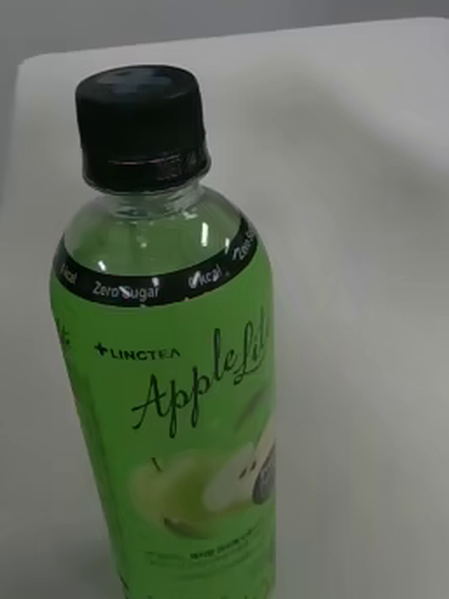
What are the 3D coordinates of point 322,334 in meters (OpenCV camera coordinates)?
(0.059, 0.021, 0.411)

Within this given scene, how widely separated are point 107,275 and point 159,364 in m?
0.026

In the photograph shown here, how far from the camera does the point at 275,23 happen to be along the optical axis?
1.797 metres

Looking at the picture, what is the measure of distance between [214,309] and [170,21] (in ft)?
5.636

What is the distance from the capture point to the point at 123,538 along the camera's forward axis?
0.754 ft

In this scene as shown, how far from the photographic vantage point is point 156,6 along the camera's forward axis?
67.30 inches

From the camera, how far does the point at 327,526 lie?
299 mm

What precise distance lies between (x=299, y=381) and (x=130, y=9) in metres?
1.548

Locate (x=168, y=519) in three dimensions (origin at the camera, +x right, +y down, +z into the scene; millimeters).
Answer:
(-17, 68, 212)

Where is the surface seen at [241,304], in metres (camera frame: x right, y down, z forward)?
(0.005, 0.001, 0.179)

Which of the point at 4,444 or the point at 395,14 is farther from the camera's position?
the point at 395,14

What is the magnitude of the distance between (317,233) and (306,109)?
256mm

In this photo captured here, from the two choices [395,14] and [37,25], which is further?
[395,14]

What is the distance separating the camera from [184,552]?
0.729 feet

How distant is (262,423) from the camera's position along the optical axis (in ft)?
0.688

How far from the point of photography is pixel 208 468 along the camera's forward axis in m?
0.201

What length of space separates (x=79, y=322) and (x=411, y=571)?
0.187 meters

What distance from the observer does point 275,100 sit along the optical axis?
74.3 centimetres

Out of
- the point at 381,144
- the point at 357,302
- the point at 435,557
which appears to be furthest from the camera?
the point at 381,144

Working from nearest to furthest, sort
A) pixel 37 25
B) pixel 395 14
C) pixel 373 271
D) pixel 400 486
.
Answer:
1. pixel 400 486
2. pixel 373 271
3. pixel 37 25
4. pixel 395 14

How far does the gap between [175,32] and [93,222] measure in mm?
1710

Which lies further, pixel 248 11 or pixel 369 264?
pixel 248 11

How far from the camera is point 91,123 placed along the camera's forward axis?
0.161m
